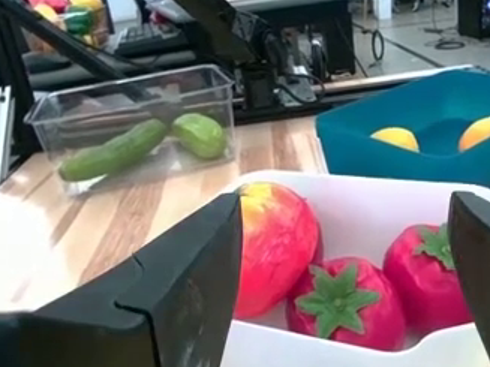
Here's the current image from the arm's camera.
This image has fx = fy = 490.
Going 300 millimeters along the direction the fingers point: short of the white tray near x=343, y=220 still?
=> No.
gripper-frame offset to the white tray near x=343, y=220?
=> 24 millimeters to the right; 134 millimeters down; 221 millimeters forward.
